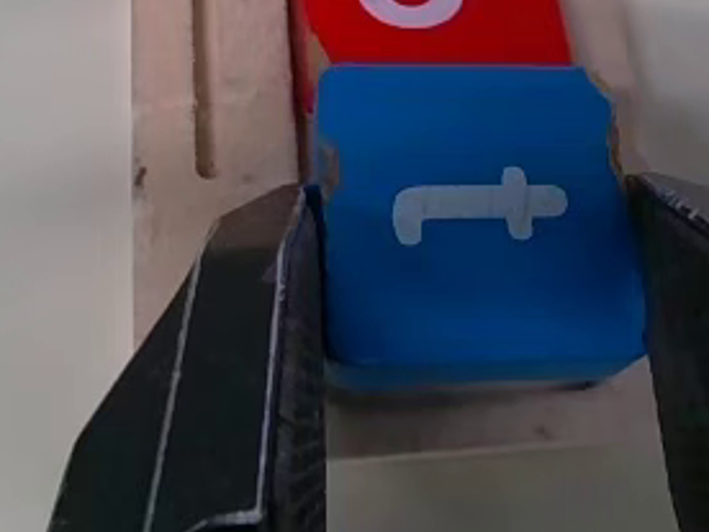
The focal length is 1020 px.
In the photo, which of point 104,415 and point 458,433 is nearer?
point 104,415

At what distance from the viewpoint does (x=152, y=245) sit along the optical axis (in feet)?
0.370

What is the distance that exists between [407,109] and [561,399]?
0.119ft

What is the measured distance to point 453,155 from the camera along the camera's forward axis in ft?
0.312

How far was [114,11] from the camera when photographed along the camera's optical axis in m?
0.122

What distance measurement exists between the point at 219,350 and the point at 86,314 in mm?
45

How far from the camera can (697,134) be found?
0.119m

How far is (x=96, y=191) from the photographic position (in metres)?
0.115

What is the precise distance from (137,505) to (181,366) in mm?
11

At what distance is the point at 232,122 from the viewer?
0.117 m

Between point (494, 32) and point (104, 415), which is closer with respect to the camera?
point (104, 415)

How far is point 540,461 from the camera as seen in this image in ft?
0.348

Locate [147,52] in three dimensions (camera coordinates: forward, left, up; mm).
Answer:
(120, 25, 26)

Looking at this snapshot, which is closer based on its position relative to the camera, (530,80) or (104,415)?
(104,415)

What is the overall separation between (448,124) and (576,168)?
13 mm

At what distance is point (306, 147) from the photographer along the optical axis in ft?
0.382

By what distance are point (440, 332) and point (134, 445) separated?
0.034 meters

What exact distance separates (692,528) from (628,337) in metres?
0.018

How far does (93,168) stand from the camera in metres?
0.115

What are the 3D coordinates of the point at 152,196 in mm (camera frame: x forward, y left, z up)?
(114, 23, 8)

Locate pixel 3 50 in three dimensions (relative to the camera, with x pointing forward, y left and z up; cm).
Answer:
(12.0, 4.2, 2.6)
